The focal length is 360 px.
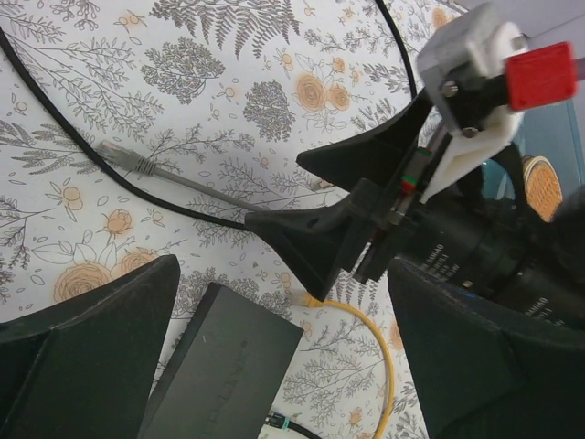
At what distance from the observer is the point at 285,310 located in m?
0.36

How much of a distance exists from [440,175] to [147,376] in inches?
5.69

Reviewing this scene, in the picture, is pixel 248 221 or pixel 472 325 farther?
pixel 248 221

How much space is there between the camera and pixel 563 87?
4.22 inches

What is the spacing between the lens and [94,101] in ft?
0.90

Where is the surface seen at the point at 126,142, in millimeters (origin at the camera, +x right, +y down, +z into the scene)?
(-127, -65, 286)

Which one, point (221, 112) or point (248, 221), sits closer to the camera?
point (248, 221)

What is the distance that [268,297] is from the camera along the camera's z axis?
35.3 cm

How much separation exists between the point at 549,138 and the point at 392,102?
374 millimetres

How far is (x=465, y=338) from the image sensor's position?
0.09m

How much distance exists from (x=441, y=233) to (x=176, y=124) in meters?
0.23

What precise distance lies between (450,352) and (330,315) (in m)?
0.31

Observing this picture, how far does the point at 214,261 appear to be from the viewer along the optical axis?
32.3 centimetres

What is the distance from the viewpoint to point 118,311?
98mm

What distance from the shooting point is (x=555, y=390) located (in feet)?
0.19

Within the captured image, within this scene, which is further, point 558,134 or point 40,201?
point 558,134

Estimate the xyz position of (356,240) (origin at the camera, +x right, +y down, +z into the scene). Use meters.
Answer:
(0.034, 0.009, 0.175)
